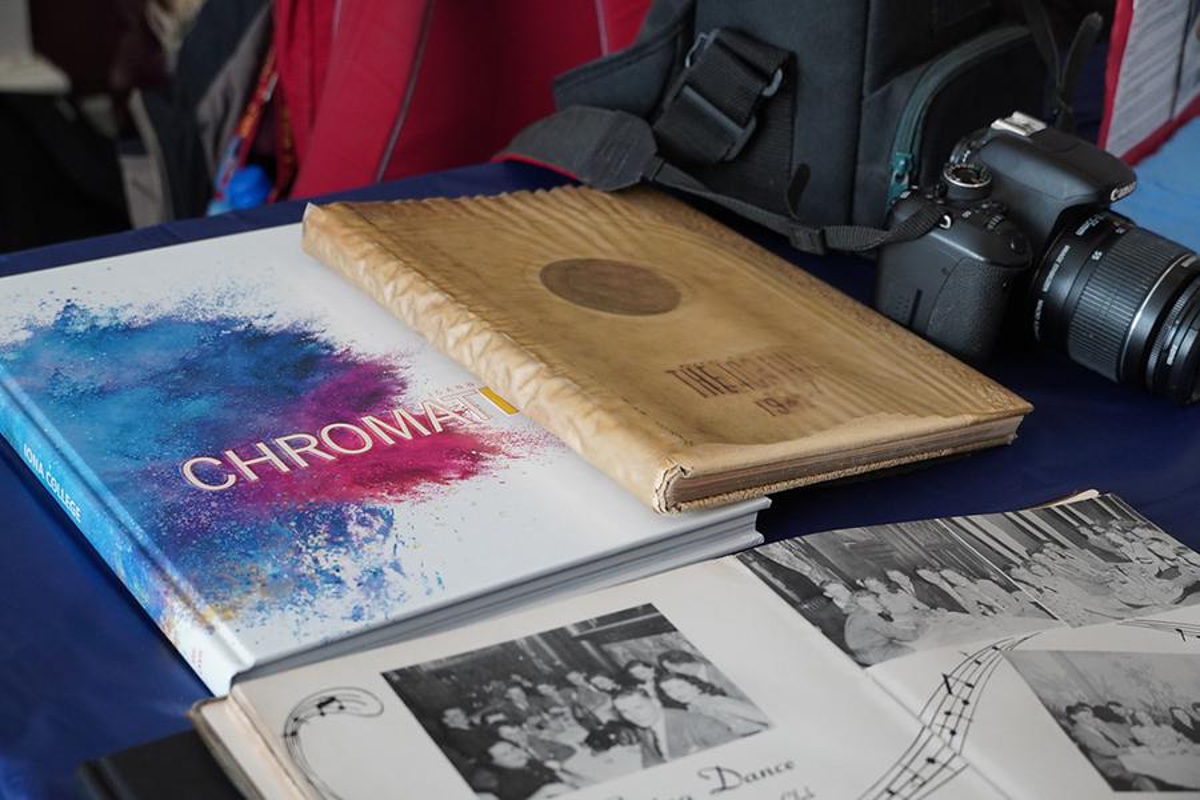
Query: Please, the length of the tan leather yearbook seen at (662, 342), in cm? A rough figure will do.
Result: 30 centimetres
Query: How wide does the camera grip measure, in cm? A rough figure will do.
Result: 4 centimetres
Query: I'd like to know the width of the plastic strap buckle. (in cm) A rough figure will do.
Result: 5 centimetres
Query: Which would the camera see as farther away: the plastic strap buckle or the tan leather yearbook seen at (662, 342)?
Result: The plastic strap buckle
